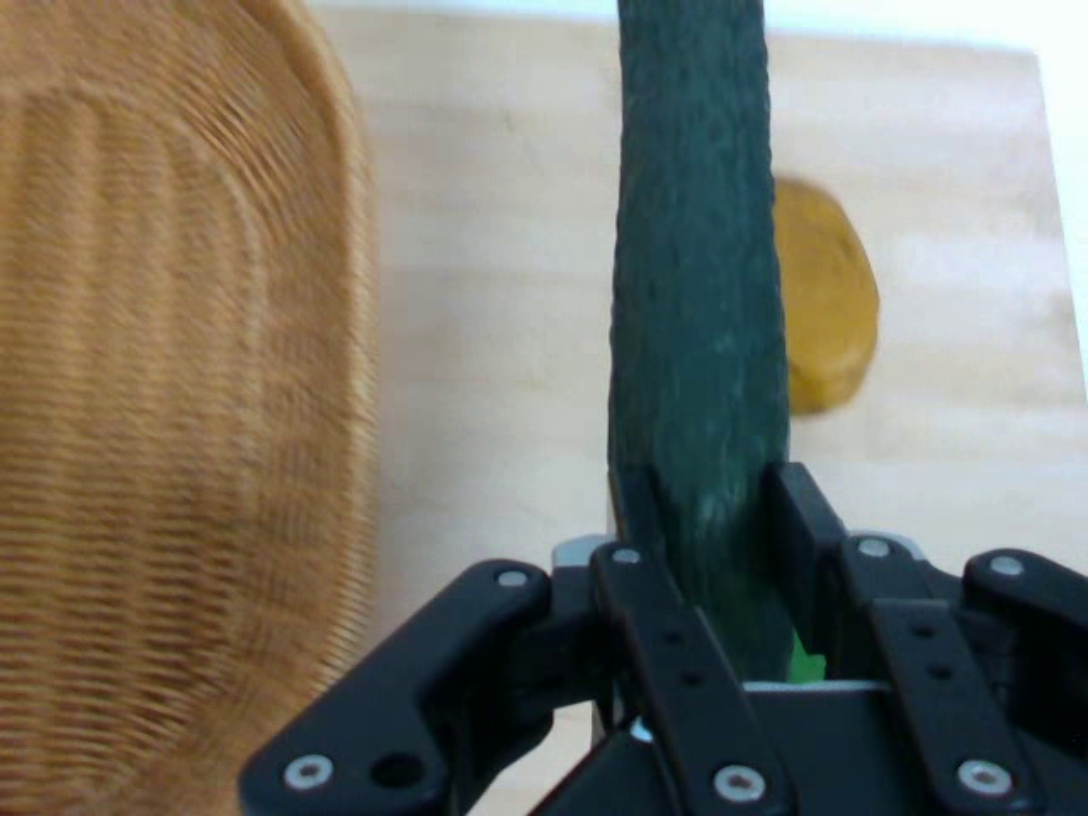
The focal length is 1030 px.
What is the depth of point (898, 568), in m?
0.143
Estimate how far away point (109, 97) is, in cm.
39.9
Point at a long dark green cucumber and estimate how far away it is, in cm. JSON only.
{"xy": [702, 305], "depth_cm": 19.2}
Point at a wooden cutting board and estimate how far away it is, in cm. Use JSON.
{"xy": [493, 254], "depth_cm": 39.9}
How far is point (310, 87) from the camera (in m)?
0.353
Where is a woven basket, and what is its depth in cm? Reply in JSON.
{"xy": [153, 424], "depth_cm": 37.0}
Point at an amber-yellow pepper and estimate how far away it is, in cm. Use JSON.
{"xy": [828, 298], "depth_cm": 35.5}
